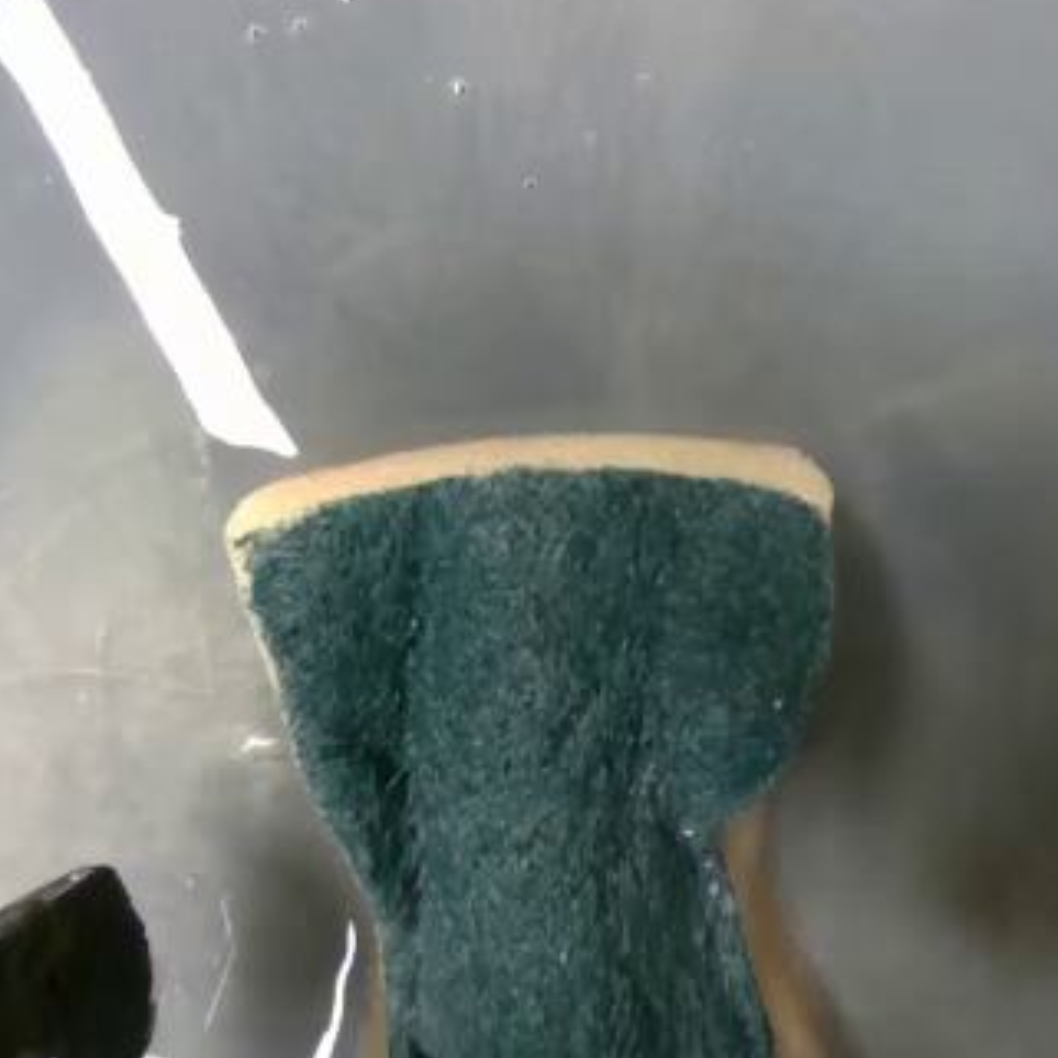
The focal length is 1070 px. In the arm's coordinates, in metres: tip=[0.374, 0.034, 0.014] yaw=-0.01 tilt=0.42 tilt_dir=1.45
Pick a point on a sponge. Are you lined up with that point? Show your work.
Sponge: pixel (545, 772)
Spot straight below the gripper: (666, 924)
Error right in the image ~ -0.010 m
Error up in the image ~ 0.016 m
Image right, in the arm's axes = (cos(yaw), sin(yaw)) = (cos(-0.01), sin(-0.01)) = (1.000, -0.010)
Image up, in the arm's axes = (-sin(yaw), cos(yaw)) = (0.010, 1.000)
Move = error right * image right + error up * image up = -0.010 * (1.000, -0.010) + 0.016 * (0.010, 1.000) = (-0.010, 0.016) m
New position = tip + move = (0.374, 0.034) + (-0.010, 0.016) = (0.364, 0.050) m
Length of the move = sqrt((-0.010)**2 + 0.016**2) = 0.019 m
Lined up (within 0.02 m)? 0.019 < 0.02, so yes
